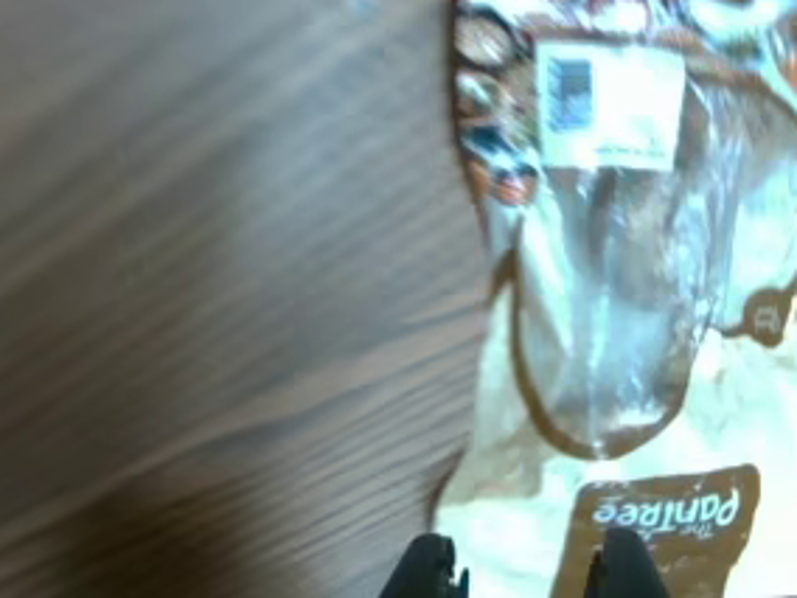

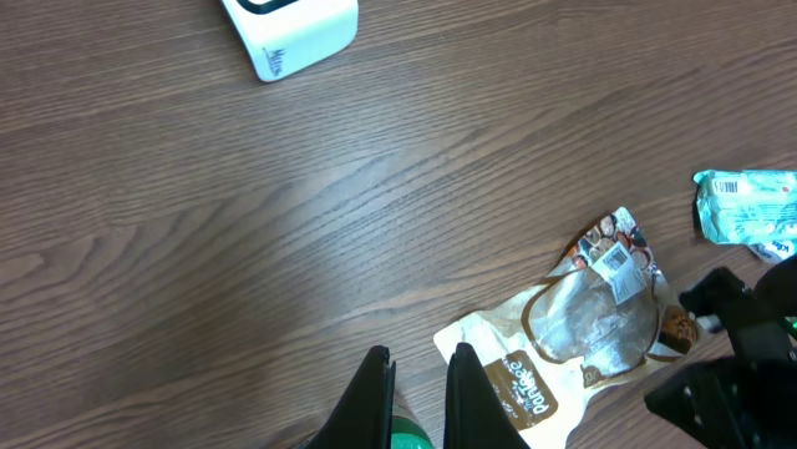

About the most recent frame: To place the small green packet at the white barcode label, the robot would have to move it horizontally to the left in the image.
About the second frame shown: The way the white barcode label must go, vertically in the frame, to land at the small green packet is up.
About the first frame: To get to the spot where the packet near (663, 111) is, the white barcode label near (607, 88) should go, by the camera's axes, 1.9cm right, 0.7cm down and 0.3cm forward.
